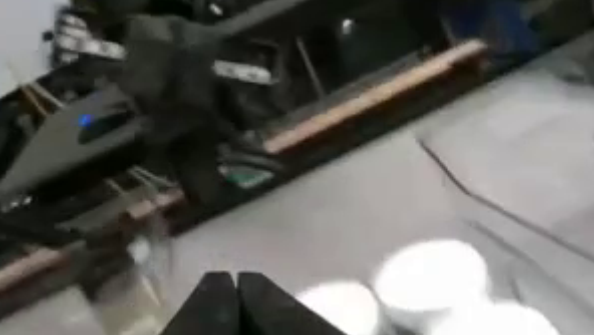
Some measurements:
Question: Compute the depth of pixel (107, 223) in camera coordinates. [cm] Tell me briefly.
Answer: Seen from the camera, pixel (107, 223) lies at a depth of 52.7 cm.

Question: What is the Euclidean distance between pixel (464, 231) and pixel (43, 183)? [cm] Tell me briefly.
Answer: distance from pixel (464, 231) to pixel (43, 183) is roughly 74.1 cm

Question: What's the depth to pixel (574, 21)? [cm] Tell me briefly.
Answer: The distance from the camera to pixel (574, 21) is 301.4 cm.

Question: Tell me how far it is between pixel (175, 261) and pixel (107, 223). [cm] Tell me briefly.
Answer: Going straight from pixel (175, 261) to pixel (107, 223) covers 14.9 cm.

